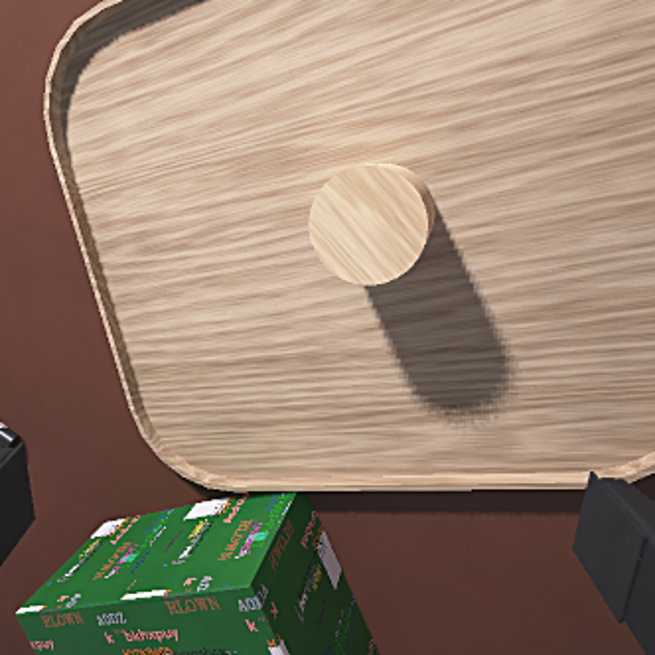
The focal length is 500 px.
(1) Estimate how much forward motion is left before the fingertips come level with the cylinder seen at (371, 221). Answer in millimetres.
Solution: 98
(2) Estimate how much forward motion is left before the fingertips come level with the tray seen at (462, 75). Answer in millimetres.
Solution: 134
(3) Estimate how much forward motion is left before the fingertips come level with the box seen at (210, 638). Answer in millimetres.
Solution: 81
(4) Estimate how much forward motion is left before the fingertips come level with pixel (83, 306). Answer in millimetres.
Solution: 186
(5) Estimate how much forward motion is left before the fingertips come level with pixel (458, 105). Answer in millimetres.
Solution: 133
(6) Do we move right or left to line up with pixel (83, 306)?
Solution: left
